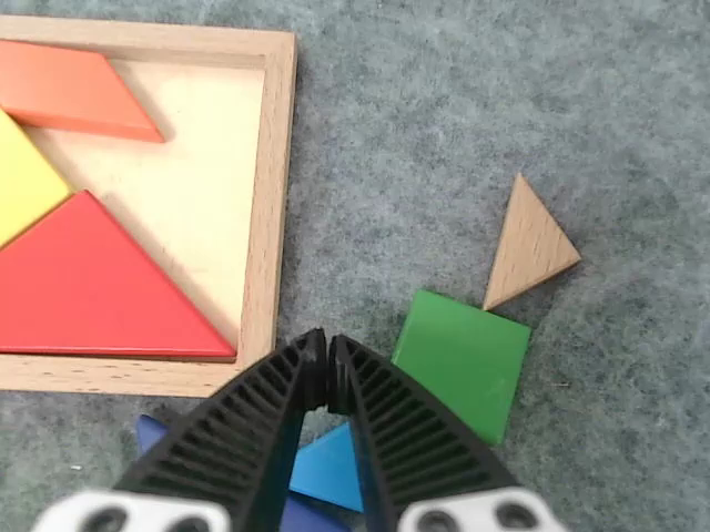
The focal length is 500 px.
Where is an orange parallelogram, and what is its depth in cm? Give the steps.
Pixel: (72, 93)
Edge pixels: (76, 131), (87, 51)
Size in pixels = √((87 − 76)² + (131 − 51)²) = 81 px
Real size ≈ 2.7 cm
Distance = focal length × real size / size in pixels = 500 × 2.7 / 81 = 16.7 cm
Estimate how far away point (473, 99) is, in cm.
18.1
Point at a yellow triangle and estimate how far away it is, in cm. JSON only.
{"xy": [22, 183], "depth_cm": 15.4}
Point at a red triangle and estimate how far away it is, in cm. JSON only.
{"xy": [90, 288], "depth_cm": 14.8}
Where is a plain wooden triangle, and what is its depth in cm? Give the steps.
Pixel: (527, 245)
Edge pixels: (499, 240), (579, 261)
Size in pixels = √((579 − 499)² + (261 − 240)²) = 83 px
Real size ≈ 2.5 cm
Distance = focal length × real size / size in pixels = 500 × 2.5 / 83 = 15.1 cm
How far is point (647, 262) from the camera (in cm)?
16.6
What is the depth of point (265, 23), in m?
0.187
